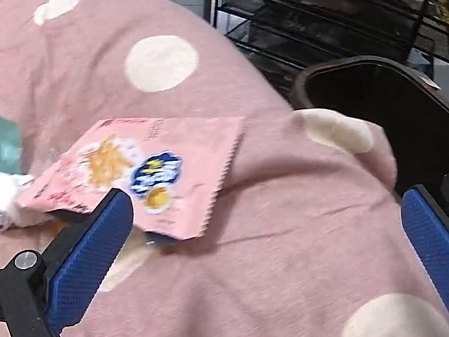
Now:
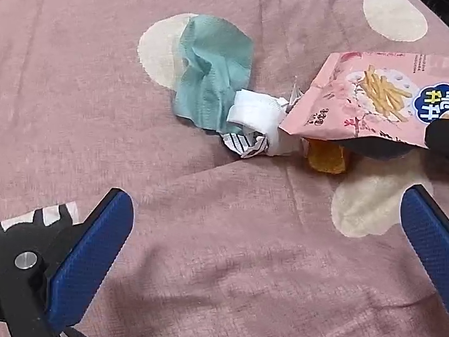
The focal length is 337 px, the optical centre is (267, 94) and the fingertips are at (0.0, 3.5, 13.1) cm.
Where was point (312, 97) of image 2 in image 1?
[51, 171]
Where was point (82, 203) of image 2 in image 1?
out of view
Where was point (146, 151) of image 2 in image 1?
out of view
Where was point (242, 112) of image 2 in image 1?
out of view
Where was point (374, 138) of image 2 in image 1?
[71, 210]
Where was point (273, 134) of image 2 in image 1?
[12, 210]
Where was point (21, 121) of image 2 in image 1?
out of view
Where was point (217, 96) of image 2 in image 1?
out of view
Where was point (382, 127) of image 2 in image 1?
[84, 199]
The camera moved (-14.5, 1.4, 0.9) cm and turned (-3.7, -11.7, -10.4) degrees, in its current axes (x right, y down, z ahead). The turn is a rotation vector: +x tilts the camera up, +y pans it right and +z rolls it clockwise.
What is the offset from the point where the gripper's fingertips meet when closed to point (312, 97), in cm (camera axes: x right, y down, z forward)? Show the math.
In image 1: (51, 171)
Lens distortion: too large to triangulate
Depth by eye ≈ 21.3 cm
Right of the camera = (x - centre x) * depth / focal length = (312 - 267) * 21.3 / 337 = 2.8 cm
Down from the camera = (y - centre y) * depth / focal length = (97 - 94) * 21.3 / 337 = 0.2 cm
Offset = (right, down, depth) - fingertips = (2.8, 0.2, 21.3) - (0.0, 3.5, 13.1) = (2.8, -3.3, 8.2) cm
If I closed now, would that point be between the fingertips? no
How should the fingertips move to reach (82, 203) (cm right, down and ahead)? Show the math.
In image 1: out of view, so can't triangulate
Depth by eye ≈ 12.6 cm
Right of the camera ≈ -8.1 cm
Down from the camera ≈ 4.8 cm
Offset = (right, down, depth) - fingertips = (-8.1, 4.8, 12.6) - (0.0, 3.5, 13.1) = (-8.1, 1.3, -0.5) cm
If I closed now, would that point be between the fingertips? no
